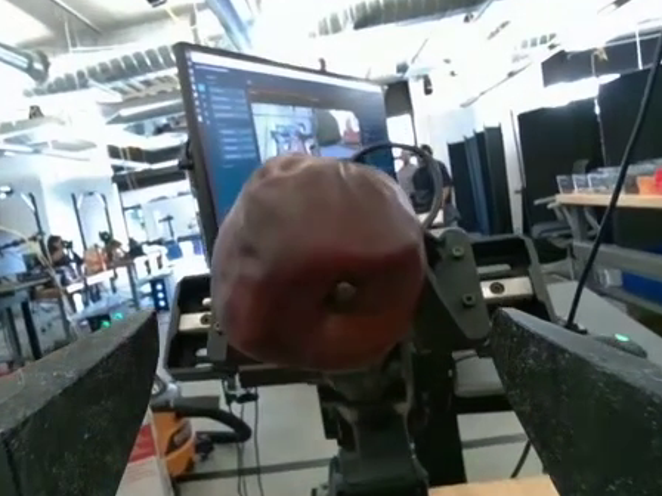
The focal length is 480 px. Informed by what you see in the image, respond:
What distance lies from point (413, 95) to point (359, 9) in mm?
1677

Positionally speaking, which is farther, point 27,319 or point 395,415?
point 27,319

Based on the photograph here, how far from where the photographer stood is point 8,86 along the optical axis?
4.106 meters

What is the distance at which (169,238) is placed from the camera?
4802mm

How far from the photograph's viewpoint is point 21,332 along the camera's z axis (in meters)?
3.724

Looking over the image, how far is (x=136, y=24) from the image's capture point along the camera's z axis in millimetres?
3999

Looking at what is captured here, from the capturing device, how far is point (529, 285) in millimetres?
228

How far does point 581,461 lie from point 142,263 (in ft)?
16.572

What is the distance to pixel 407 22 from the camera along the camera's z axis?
394.1 cm

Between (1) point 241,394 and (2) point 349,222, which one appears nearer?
(2) point 349,222

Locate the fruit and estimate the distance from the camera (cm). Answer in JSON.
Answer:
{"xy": [319, 281], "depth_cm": 12.4}

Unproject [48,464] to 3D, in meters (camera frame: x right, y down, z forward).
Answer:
(-0.039, 0.030, 0.062)

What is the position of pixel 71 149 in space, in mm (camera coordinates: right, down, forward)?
(-2699, -1022, 4755)

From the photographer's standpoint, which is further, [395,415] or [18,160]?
[18,160]

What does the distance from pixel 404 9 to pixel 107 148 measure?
320.6 centimetres

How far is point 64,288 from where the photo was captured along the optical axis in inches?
151.48

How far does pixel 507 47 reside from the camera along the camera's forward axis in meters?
4.968

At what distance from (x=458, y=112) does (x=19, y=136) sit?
4633 millimetres
